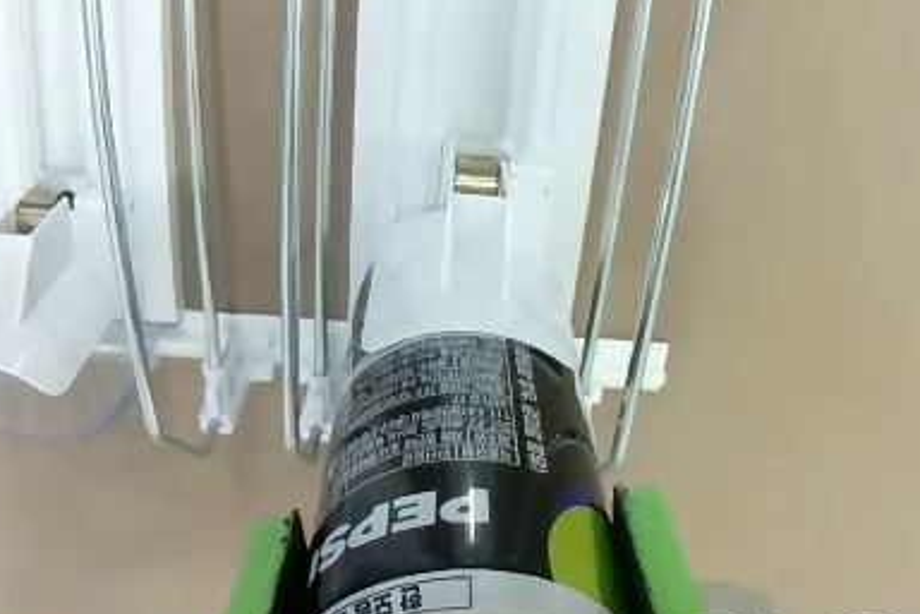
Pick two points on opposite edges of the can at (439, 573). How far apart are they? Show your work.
Physical size ≈ 4.8 cm
Opposite edges: (310, 573), (616, 573)
Apparent size = 616 - 310 = 306 px
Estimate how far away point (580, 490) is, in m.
0.140
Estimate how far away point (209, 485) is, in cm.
29.4
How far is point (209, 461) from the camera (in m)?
0.289
